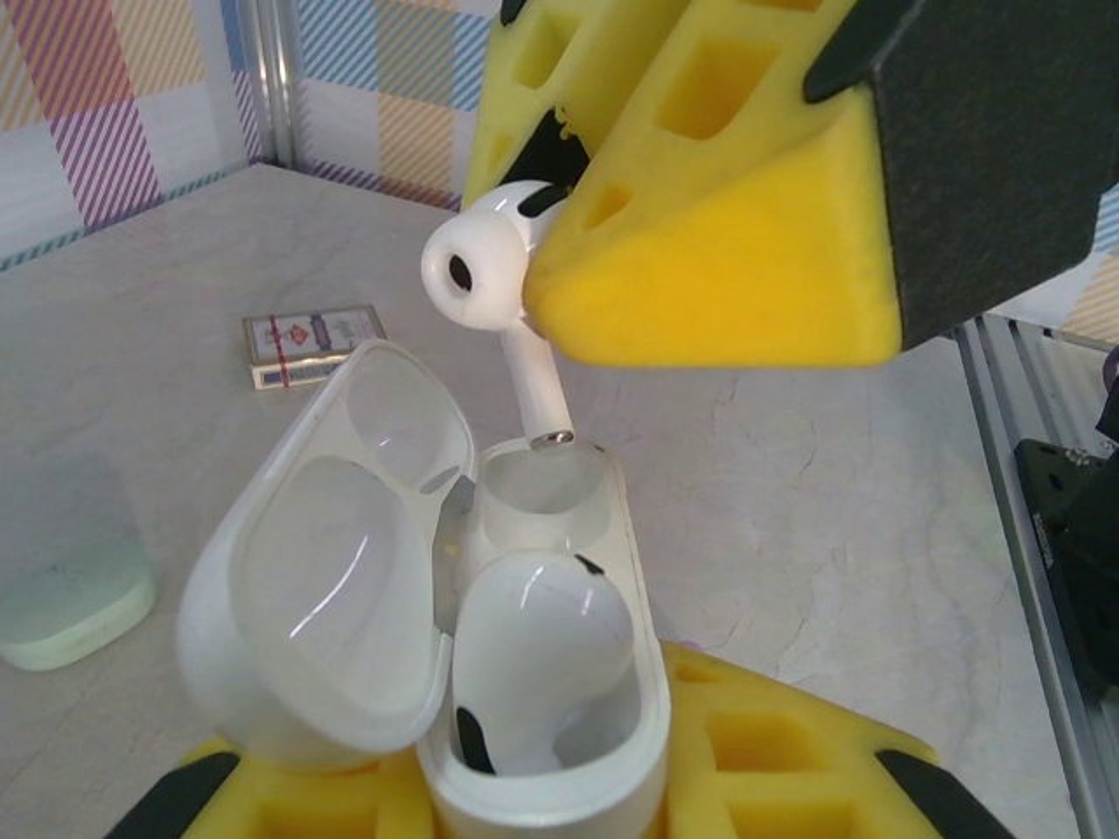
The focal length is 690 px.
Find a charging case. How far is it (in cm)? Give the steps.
Position in the image: (327, 584)
Opposite edges: (232, 505), (669, 727)
Size in the image = √((669 - 232)² + (727 - 505)²) = 490 px
Real size ≈ 3.9 cm
Depth = focal length · real size / size in the image = 690 · 3.9 / 490 = 5.5 cm
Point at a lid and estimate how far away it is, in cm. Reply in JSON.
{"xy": [317, 654], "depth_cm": 4.8}
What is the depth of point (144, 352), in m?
0.446
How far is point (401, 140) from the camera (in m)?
0.746
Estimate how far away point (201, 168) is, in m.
0.697
